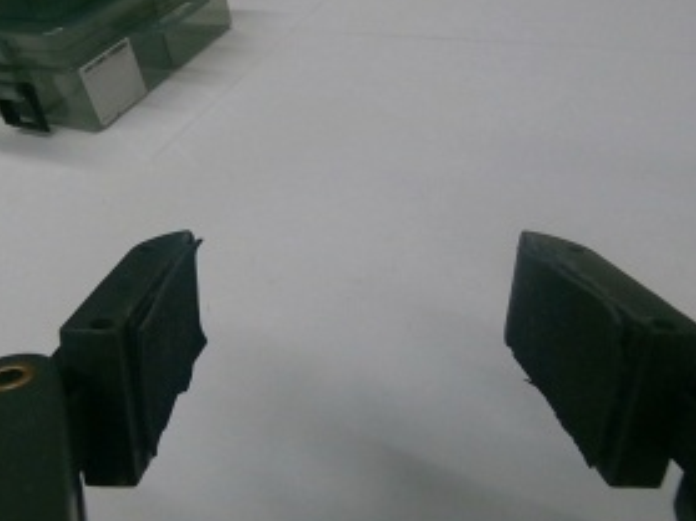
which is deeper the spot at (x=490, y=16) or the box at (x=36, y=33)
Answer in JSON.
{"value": "spot at (x=490, y=16)"}
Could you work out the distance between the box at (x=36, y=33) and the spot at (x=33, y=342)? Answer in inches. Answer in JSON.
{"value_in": 5.4}
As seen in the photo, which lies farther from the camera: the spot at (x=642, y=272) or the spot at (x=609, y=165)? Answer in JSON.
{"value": "spot at (x=609, y=165)"}
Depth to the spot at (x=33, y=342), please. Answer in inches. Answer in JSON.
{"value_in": 6.5}
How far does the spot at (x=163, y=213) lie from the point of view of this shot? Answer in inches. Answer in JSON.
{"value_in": 8.1}
